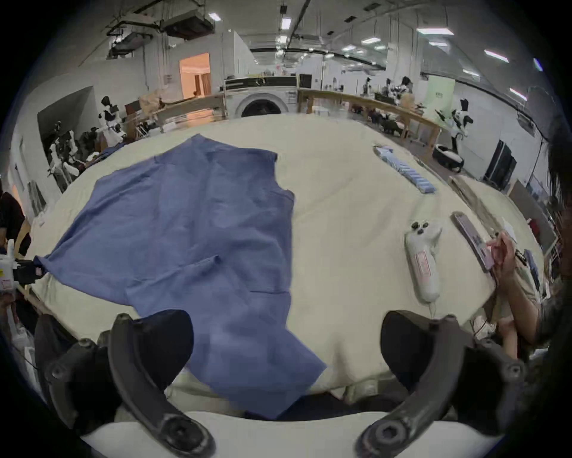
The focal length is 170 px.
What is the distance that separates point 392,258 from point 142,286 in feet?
1.084

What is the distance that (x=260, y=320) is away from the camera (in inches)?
5.64

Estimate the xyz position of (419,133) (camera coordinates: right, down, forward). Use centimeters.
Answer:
(327.8, -235.6, 284.8)

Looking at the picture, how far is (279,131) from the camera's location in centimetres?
57.7

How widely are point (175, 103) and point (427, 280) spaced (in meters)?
1.971

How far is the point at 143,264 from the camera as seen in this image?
177 millimetres

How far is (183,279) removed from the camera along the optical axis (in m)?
0.167

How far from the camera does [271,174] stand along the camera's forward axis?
309 millimetres

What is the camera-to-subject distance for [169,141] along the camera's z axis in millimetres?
589

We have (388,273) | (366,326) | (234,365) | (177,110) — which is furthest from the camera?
(177,110)

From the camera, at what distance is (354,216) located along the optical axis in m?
0.259

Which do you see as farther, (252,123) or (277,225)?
(252,123)

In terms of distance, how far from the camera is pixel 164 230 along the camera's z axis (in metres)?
0.219

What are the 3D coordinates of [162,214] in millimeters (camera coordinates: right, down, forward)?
(-213, -25, 241)

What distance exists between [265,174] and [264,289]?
8.49 inches

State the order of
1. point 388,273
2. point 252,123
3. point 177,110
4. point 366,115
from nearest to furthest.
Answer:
point 388,273 → point 252,123 → point 177,110 → point 366,115

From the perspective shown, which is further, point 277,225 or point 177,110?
point 177,110

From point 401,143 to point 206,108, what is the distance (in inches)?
102.76

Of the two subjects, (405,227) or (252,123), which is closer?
(405,227)

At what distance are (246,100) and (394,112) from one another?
1.349 m

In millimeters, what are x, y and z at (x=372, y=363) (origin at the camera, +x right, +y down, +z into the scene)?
(84, 130, 117)

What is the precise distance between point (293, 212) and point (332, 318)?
160 mm

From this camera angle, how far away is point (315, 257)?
0.204 m
